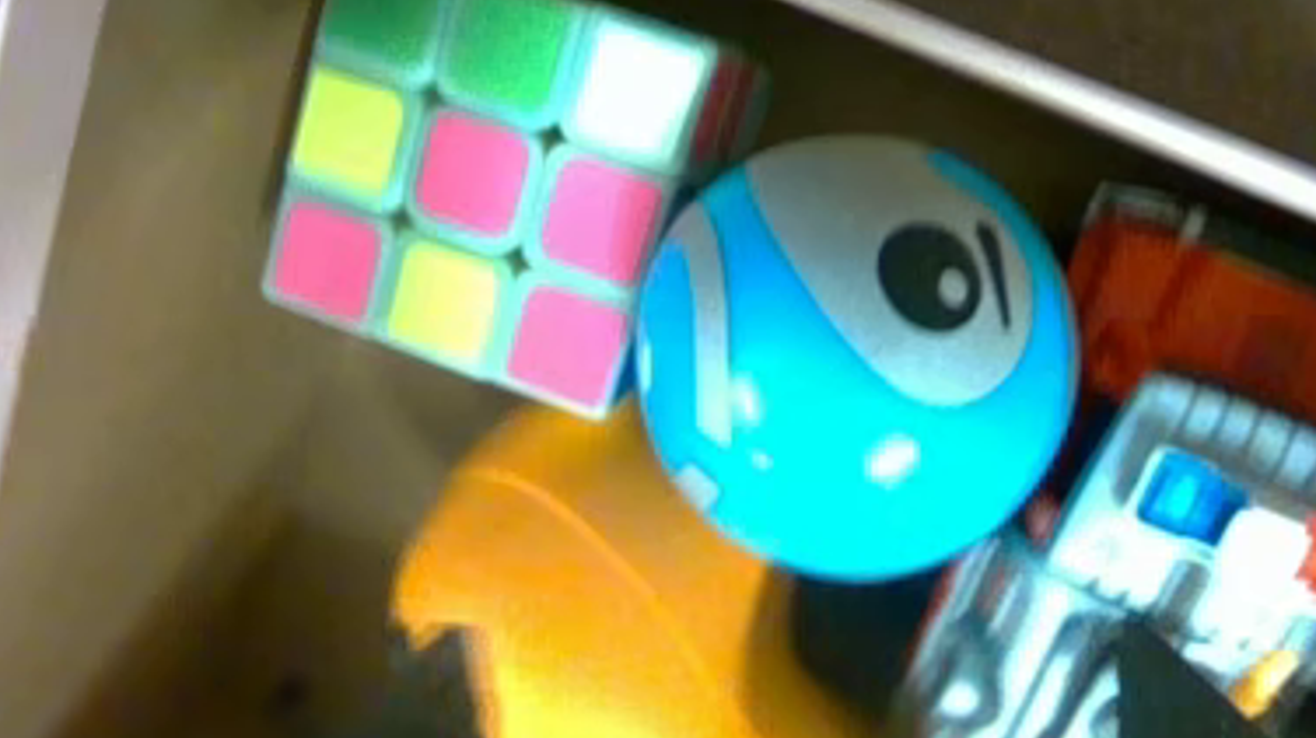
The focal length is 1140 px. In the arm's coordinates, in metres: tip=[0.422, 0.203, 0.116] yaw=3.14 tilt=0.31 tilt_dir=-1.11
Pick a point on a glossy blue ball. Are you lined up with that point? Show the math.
Glossy blue ball: pixel (855, 348)
Going straight down, the gripper lands at: (814, 506)
Offset right in the picture ≈ 0.004 m
Offset up in the picture ≈ 0.019 m
Picture right, in the arm's axes = (cos(yaw), sin(yaw)) = (cos(3.14), sin(3.14)) = (-1.000, 0.002)
Picture up, in the arm's axes = (-sin(yaw), cos(yaw)) = (-0.002, -1.000)
Move = offset right * picture right + offset up * picture up = 0.004 * (-1.000, 0.002) + 0.019 * (-0.002, -1.000) = (-0.004, -0.019) m
Goal = tip + move = (0.422, 0.203) + (-0.004, -0.019) = (0.418, 0.184) m
Length of the move = sqrt((-0.004)^2 + (-0.019)^2) = 0.019 m
Lined up (within 0.02 m)? 0.019 < 0.02, so yes
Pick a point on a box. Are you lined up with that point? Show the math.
Box: pixel (187, 452)
Going straight down, the gripper lands at: (814, 506)
Offset right in the picture ≈ -0.108 m
Offset up in the picture ≈ -0.010 m (as if seen from straight overhead; perspective puts the point's pixel above the landing spot)
Picture right, in the arm's axes = (cos(yaw), sin(yaw)) = (cos(3.14), sin(3.14)) = (-1.000, 0.002)
Picture up, in the arm's axes = (-sin(yaw), cos(yaw)) = (-0.002, -1.000)
Move = offset right * picture right + offset up * picture up = -0.108 * (-1.000, 0.002) + (-0.010) * (-0.002, -1.000) = (0.108, 0.010) m
Goal = tip + move = (0.422, 0.203) + (0.108, 0.010) = (0.530, 0.213) m
Length of the move = sqrt(0.108^2 + 0.010^2) = 0.108 m
Lined up (within 0.02 m)? 0.108 >= 0.02, so no
